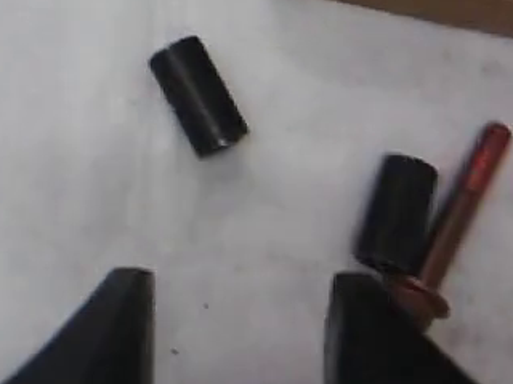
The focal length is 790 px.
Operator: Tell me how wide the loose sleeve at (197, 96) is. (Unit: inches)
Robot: roughly 0.7 inches
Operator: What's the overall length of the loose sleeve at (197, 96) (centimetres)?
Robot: roughly 3.6 centimetres
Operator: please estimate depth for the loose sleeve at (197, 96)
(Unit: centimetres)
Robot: roughly 23.6 centimetres
